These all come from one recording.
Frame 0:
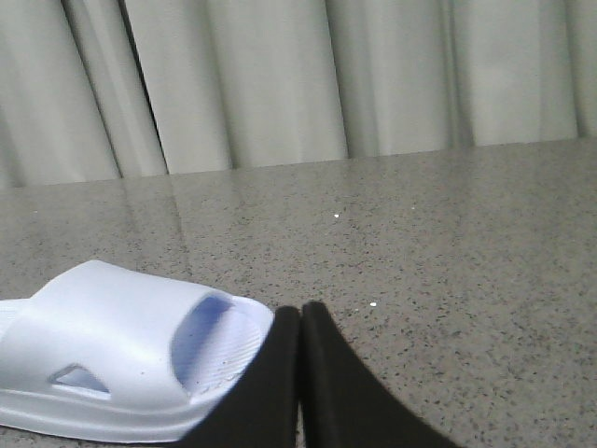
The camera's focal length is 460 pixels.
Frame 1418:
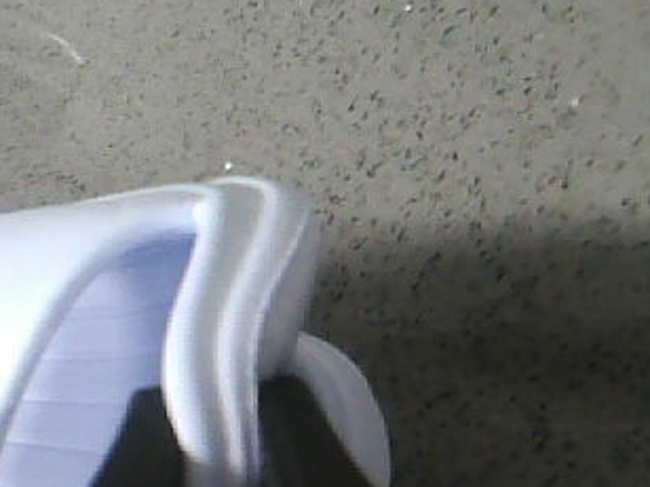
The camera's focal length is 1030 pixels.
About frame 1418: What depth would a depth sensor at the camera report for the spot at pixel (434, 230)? 288 millimetres
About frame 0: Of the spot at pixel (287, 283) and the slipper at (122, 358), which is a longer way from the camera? the spot at pixel (287, 283)
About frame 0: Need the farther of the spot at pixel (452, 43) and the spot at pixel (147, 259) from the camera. the spot at pixel (452, 43)
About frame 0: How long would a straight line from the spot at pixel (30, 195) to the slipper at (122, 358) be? 546 millimetres
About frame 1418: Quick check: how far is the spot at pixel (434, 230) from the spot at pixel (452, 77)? 47 millimetres
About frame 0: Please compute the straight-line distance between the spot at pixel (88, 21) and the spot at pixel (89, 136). 155 millimetres
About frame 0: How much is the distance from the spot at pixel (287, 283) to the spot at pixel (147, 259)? 143 millimetres
